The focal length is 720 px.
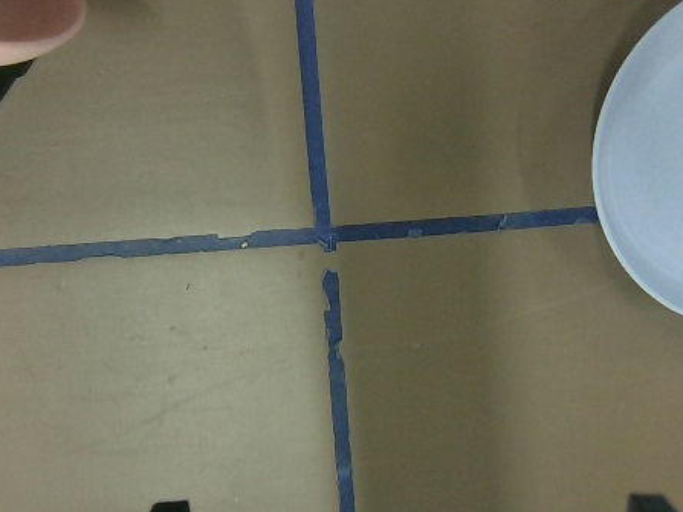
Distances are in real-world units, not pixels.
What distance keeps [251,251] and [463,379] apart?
0.516ft

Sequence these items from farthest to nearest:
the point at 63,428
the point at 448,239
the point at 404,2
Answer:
the point at 63,428
the point at 448,239
the point at 404,2

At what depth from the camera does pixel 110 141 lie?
0.414 metres

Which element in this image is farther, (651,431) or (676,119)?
(651,431)

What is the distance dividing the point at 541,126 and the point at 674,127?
0.253 feet

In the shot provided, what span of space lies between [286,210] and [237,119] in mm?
59

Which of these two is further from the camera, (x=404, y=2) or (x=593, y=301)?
(x=593, y=301)

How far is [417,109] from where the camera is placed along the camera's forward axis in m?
0.413

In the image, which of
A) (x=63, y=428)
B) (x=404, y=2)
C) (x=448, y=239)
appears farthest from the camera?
(x=63, y=428)

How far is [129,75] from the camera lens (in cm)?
40.4

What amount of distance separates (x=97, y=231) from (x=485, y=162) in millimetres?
233

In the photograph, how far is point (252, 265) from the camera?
0.434m

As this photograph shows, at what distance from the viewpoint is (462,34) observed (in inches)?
15.84

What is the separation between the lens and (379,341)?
44.8cm

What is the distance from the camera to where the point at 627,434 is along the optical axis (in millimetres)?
467

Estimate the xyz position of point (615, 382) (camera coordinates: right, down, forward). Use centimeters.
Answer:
(17.7, 8.2, 45.8)

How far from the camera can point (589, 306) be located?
0.444m

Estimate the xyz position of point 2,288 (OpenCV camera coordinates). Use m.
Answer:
(-0.204, 0.019, 0.435)

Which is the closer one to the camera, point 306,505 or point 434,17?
point 434,17

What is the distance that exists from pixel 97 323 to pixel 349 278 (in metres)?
0.157

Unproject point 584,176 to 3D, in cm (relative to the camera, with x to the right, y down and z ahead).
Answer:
(14.5, -4.7, 42.4)

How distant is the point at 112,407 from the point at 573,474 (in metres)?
0.305

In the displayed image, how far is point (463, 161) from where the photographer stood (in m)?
0.421
